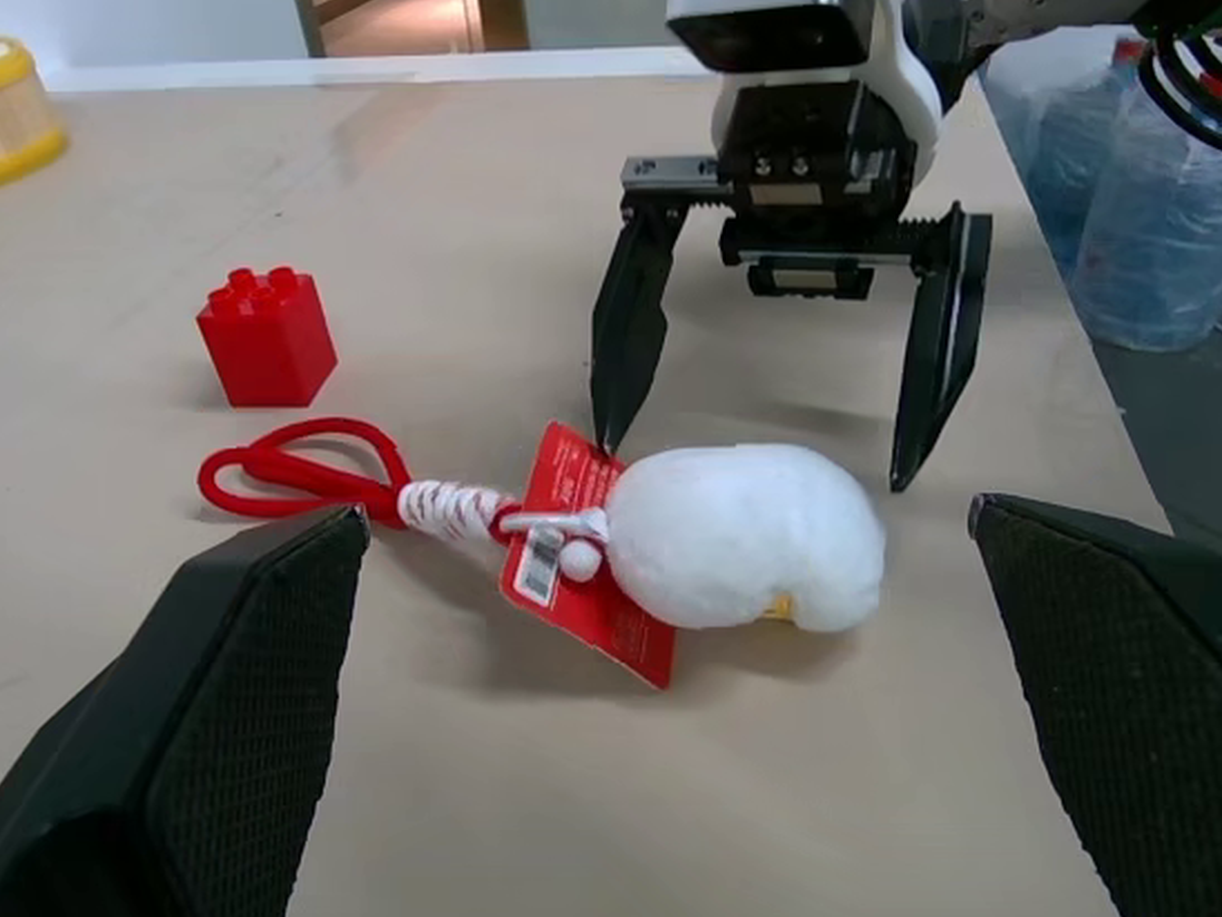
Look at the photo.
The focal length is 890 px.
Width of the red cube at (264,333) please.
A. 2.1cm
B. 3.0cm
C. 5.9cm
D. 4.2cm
D. 4.2cm
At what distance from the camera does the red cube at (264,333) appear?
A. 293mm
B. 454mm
A. 293mm
